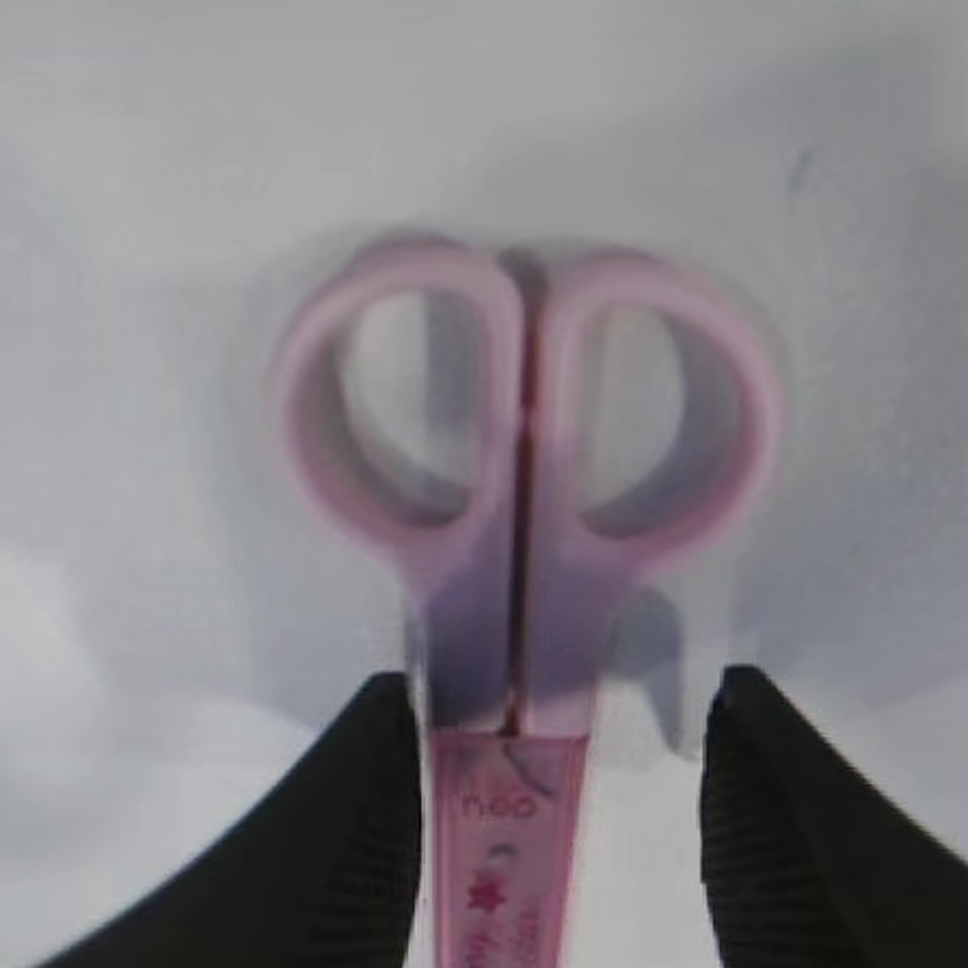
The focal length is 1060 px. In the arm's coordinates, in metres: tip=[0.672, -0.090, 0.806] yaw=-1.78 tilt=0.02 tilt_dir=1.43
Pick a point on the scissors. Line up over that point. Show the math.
Scissors: at (519, 500)
Going straight down, the gripper lands at: (556, 692)
Gap right in the picture ≈ -0.005 m
Gap up in the picture ≈ 0.022 m
Picture right, in the arm's axes = (cos(yaw), sin(yaw)) = (cos(-1.78), sin(-1.78)) = (-0.208, -0.978)
Picture up, in the arm's axes = (-sin(yaw), cos(yaw)) = (0.978, -0.208)
Move = gap right * picture right + gap up * picture up = -0.005 * (-0.208, -0.978) + 0.022 * (0.978, -0.208) = (0.023, 0.000) m
Target = tip + move = (0.672, -0.090) + (0.023, 0.000) = (0.695, -0.090) m
Distance to move = sqrt(0.023^2 + 0.000^2) = 0.023 m
Lined up before the move (within 0.02 m)? 0.023 >= 0.02, so no
